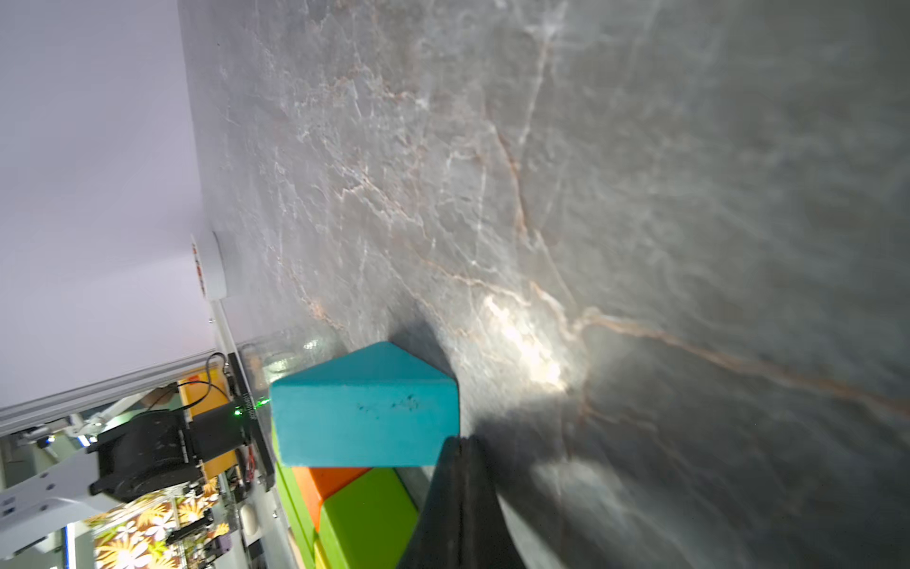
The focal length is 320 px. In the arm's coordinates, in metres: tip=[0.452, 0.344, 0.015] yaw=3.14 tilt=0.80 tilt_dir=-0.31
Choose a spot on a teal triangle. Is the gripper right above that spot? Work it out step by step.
Teal triangle: pixel (364, 419)
Going straight down, the gripper lands at: (469, 449)
Gap right in the picture ≈ -0.020 m
Gap up in the picture ≈ 0.012 m
Picture right, in the arm's axes = (cos(yaw), sin(yaw)) = (cos(3.14), sin(3.14)) = (-1.000, 0.002)
Picture up, in the arm's axes = (-sin(yaw), cos(yaw)) = (-0.002, -1.000)
Move = gap right * picture right + gap up * picture up = -0.020 * (-1.000, 0.002) + 0.012 * (-0.002, -1.000) = (0.020, -0.012) m
New position = tip + move = (0.452, 0.344) + (0.020, -0.012) = (0.472, 0.332) m
Distance to move = sqrt(0.020^2 + (-0.012)^2) = 0.023 m
Lined up (within 0.02 m)? 0.023 >= 0.02, so no
